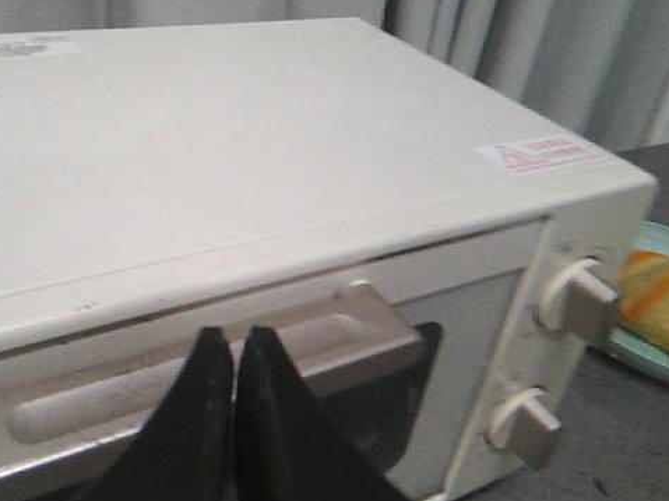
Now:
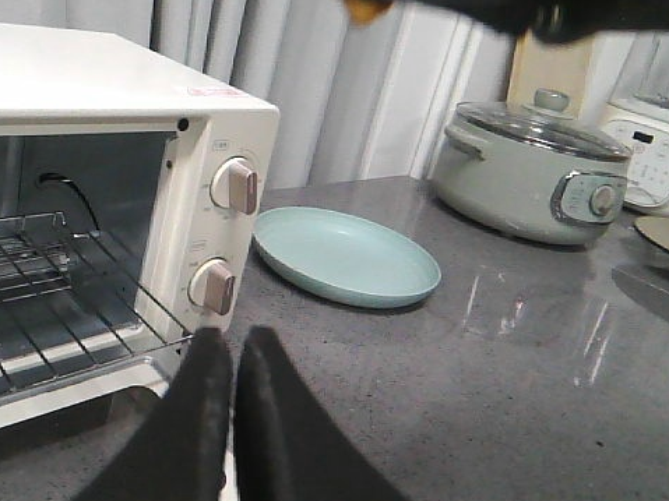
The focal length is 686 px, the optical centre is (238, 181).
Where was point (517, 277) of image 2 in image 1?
out of view
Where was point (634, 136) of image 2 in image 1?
out of view
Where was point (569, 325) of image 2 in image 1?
out of view
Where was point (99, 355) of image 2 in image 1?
out of view
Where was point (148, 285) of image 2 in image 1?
[426, 423]
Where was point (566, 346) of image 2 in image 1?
out of view
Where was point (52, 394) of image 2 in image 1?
out of view
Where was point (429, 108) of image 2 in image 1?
out of view
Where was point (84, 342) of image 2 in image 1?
hidden
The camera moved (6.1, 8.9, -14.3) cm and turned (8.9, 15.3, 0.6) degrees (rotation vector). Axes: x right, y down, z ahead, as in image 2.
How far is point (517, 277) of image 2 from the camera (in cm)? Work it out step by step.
Same point in image 1: out of view, so can't triangulate
Depth by eye ≈ 76.8 cm
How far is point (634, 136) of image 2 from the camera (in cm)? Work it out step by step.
Same point in image 1: out of view, so can't triangulate
Depth by eye ≈ 108.4 cm
